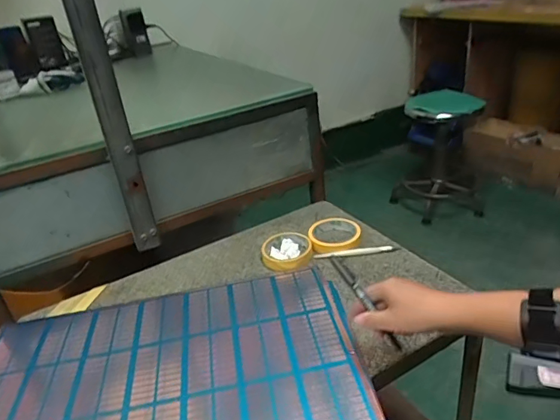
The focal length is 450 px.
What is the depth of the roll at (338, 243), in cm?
84.1
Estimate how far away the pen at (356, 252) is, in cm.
79.7
